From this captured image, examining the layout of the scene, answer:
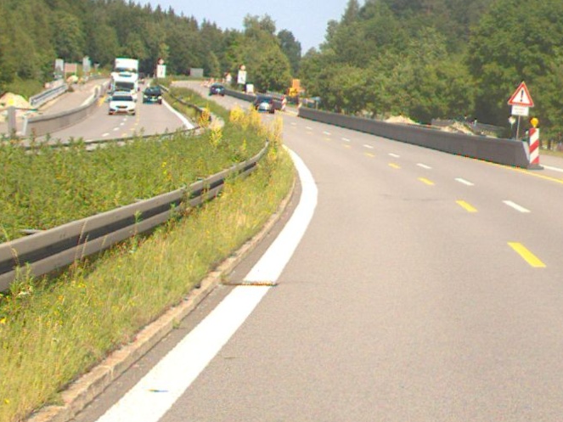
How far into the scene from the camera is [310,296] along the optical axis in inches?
940

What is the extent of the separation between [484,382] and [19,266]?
2861 mm

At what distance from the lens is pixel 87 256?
20.9m

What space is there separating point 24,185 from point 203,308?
193 centimetres

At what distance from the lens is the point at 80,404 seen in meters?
14.4

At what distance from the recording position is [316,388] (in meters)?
16.1

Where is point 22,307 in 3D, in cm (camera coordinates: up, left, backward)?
(-53, 142, -1623)

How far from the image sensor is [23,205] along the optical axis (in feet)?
60.5

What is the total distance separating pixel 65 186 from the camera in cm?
2090

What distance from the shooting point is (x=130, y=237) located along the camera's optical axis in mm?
24035

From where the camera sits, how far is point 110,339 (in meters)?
16.8

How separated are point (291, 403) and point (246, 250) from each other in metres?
12.1

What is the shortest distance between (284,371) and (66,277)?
2856 mm

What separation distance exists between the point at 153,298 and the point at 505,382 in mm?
4077

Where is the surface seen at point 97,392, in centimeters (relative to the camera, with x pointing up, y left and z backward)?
(-93, 95, -1522)

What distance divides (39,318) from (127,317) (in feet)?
7.92

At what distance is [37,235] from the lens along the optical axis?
699 inches

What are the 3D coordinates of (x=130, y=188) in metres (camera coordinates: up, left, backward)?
(0.19, 1.26, -24.52)
